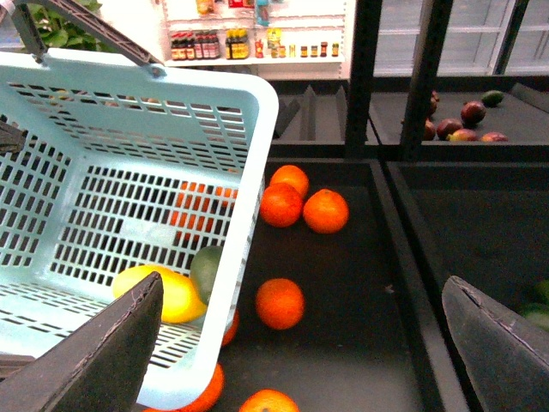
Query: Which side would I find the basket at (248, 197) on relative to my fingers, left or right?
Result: I'm going with left.
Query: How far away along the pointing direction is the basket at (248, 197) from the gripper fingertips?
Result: Roughly 180 mm.
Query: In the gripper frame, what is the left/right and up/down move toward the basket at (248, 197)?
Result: Shift 31 mm to the left and 66 mm down.
